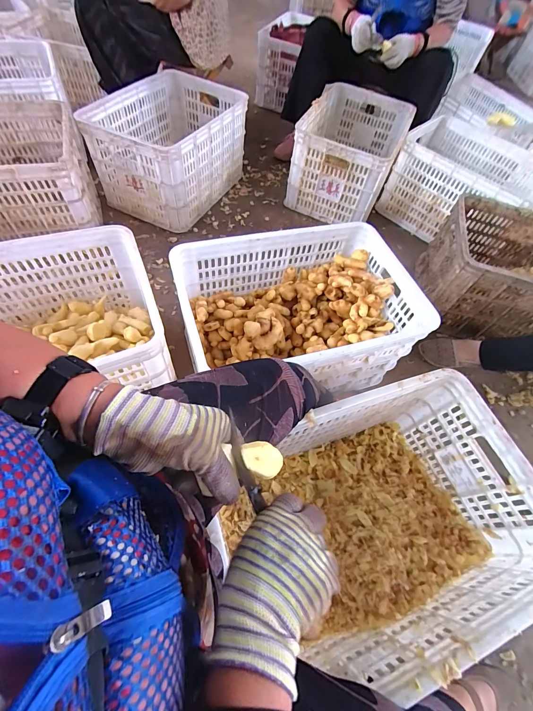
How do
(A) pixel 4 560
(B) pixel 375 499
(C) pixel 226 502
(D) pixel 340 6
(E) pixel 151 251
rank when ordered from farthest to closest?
(D) pixel 340 6
(E) pixel 151 251
(B) pixel 375 499
(C) pixel 226 502
(A) pixel 4 560

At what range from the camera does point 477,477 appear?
0.601 meters

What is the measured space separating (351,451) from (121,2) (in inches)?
59.24

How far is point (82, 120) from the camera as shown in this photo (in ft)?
2.918

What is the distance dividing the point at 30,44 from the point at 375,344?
1516 millimetres

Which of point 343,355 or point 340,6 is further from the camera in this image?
point 340,6

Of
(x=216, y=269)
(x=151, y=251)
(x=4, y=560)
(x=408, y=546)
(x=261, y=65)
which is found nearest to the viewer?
(x=4, y=560)

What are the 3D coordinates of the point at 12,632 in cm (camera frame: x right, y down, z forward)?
(-9.7, 10.6, 11.8)

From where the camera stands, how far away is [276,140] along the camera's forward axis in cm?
147.7

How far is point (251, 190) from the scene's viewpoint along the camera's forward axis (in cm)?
129.7

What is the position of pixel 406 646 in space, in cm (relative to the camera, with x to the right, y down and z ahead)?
(19.6, 40.8, 43.3)

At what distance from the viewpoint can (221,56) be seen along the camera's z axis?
47.00 inches

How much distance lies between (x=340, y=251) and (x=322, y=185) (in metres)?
0.451

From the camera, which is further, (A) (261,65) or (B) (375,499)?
(A) (261,65)

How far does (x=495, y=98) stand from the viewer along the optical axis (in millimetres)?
1500

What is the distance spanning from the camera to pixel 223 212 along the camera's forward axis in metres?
1.206

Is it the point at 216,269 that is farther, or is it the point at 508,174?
the point at 508,174

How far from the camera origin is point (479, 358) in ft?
2.918

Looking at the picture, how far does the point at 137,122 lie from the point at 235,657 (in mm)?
1453

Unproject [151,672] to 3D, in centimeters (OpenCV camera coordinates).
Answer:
(-7.1, 19.6, 19.1)

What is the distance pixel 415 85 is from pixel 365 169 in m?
0.539

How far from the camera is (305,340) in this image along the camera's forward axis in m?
0.818

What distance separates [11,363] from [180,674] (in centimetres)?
25.6
